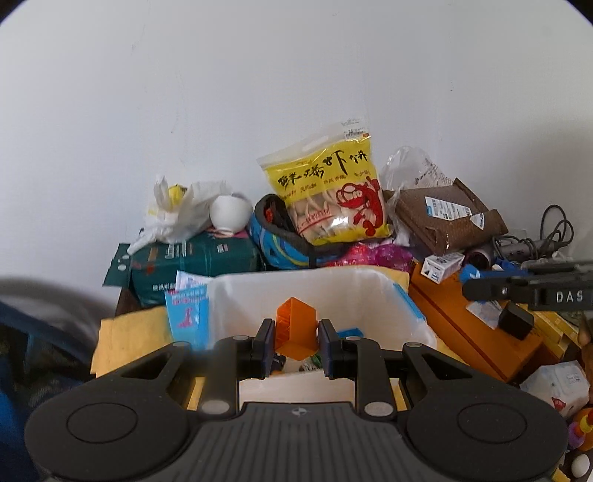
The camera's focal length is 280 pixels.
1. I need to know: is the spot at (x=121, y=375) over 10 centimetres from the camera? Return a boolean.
false
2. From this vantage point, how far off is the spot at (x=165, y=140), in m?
around 0.541 metres
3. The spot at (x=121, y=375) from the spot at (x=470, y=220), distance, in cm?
around 63.6 centimetres
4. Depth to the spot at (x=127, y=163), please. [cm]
around 53.5 centimetres
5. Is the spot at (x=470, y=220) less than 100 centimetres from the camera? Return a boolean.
true
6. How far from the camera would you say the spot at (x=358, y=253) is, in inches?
around 24.3 inches
